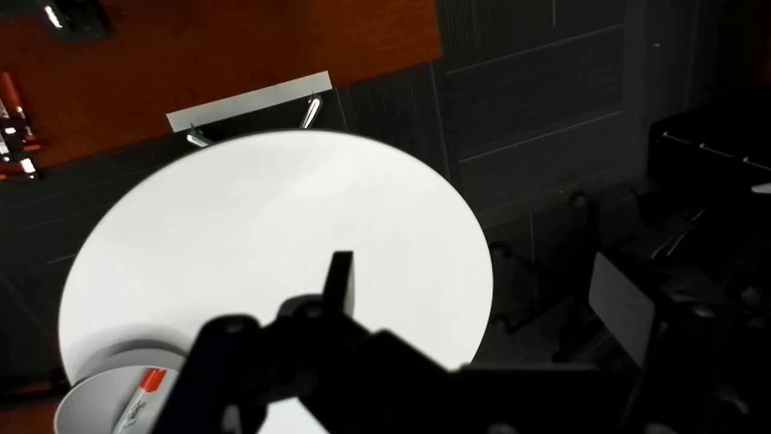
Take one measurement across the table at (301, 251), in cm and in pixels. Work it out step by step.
Actual size ~ 52.3 cm
Edges: (73, 263), (486, 243)
Size in pixels = sqrt((486 - 73)**2 + (263 - 243)**2) = 413 px
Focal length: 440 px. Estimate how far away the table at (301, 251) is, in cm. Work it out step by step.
Depth = focal length * actual size / size in pixels = 440 * 52.3 / 413 = 55.7 cm
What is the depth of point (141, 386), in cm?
57.2
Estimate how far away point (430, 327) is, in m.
0.697
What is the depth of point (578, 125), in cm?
157.4
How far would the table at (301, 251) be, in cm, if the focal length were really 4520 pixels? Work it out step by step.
Depth = focal length * actual size / size in pixels = 4520 * 52.3 / 413 = 572.4 cm
